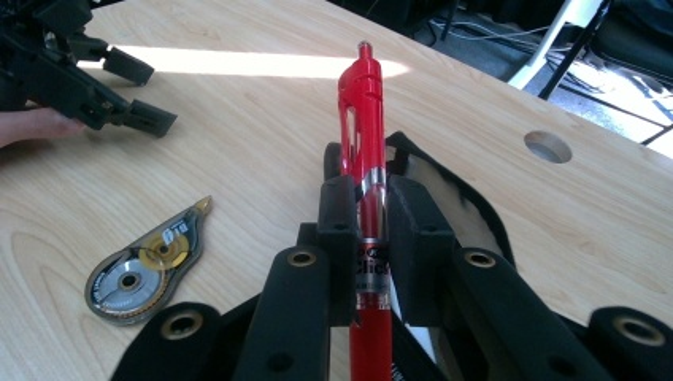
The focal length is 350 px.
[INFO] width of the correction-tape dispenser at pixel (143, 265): 46mm
